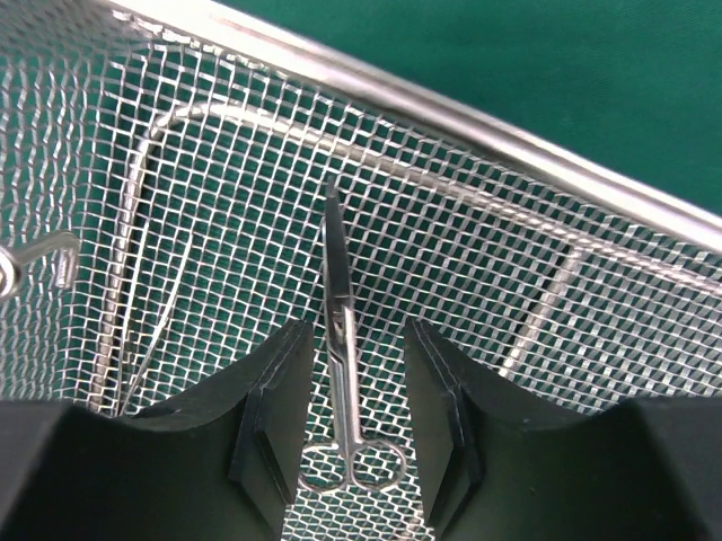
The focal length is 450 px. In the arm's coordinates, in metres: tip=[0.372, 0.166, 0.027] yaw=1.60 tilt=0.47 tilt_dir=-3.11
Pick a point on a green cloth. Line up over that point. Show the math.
Green cloth: at (615, 79)
Where the gripper would land: (350, 317)
Offset right in the picture ≈ 0.080 m
Offset up in the picture ≈ 0.077 m
Picture right, in the arm's axes = (cos(yaw), sin(yaw)) = (cos(1.60), sin(1.60)) = (-0.029, 1.000)
Picture up, in the arm's axes = (-sin(yaw), cos(yaw)) = (-1.000, -0.029)
Move = offset right × picture right + offset up × picture up = 0.080 × (-0.029, 1.000) + 0.077 × (-1.000, -0.029) = (-0.079, 0.078) m
New position = tip + move = (0.372, 0.166) + (-0.079, 0.078) = (0.293, 0.244) m
Length of the move = √((-0.079)² + 0.078²) = 0.111 m
Lined up before moving (within 0.02 m)? 0.111 ≥ 0.02, so no
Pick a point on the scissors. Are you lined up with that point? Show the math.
Scissors: at (350, 442)
Where the gripper would land: (350, 317)
Offset right in the picture ≈ 0.000 m
Offset up in the picture ≈ -0.060 m
Picture right, in the arm's axes = (cos(yaw), sin(yaw)) = (cos(1.60), sin(1.60)) = (-0.029, 1.000)
Picture up, in the arm's axes = (-sin(yaw), cos(yaw)) = (-1.000, -0.029)
Move = offset right × picture right + offset up × picture up = 0.000 × (-0.029, 1.000) + (-0.060) × (-1.000, -0.029) = (0.060, 0.002) m
New position = tip + move = (0.372, 0.166) + (0.060, 0.002) = (0.432, 0.168) m
Length of the move = √(0.060² + 0.002²) = 0.060 m
Lined up (within 0.02 m)? 0.060 ≥ 0.02, so no
